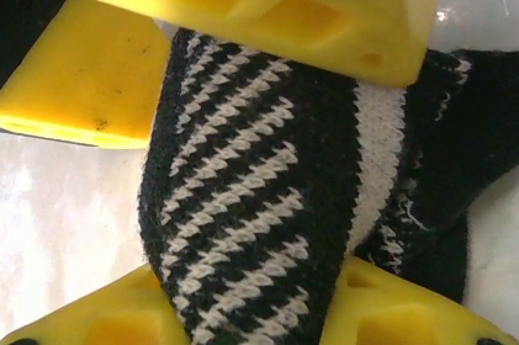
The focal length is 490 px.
Q1. How do I reposition the tool tip sideways and up or down so it's aimed at the rolled black sock near column 268, row 174?
A1. Right: 0.4 centimetres, up: 3.5 centimetres

Q2. How far does the rolled black sock near column 268, row 174 lie from the point of view of this shot?
A2. 6.7 centimetres

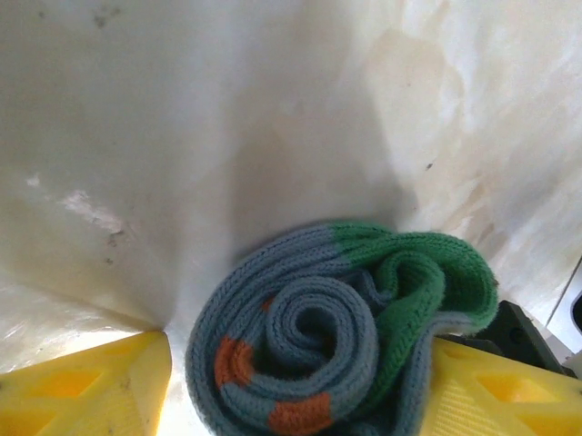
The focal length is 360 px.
Q3. How do I reposition the tool tip sideways and up or down so it's aimed at the grey-blue sock near column 300, row 345?
A3. Right: 0.3 centimetres, up: 1.2 centimetres

Q4. How far does the grey-blue sock near column 300, row 345 lie from the point of view of this shot?
A4. 7.9 centimetres

